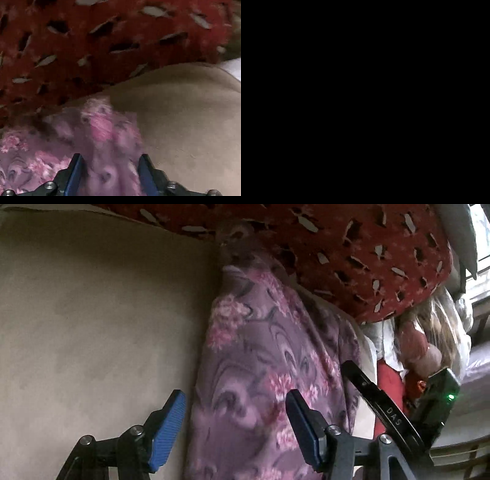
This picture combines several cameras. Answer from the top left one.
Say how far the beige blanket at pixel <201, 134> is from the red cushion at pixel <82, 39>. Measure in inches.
About 8.3 inches

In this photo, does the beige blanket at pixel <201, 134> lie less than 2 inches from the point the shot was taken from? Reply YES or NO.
NO

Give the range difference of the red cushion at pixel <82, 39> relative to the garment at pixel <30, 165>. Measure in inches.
About 3.6 inches

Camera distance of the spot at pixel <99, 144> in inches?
About 4.9 inches

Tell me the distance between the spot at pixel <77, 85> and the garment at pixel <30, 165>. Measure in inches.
About 7.5 inches

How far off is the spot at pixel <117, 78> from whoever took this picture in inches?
About 11.1 inches

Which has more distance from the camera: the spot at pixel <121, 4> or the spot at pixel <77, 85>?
The spot at pixel <77, 85>

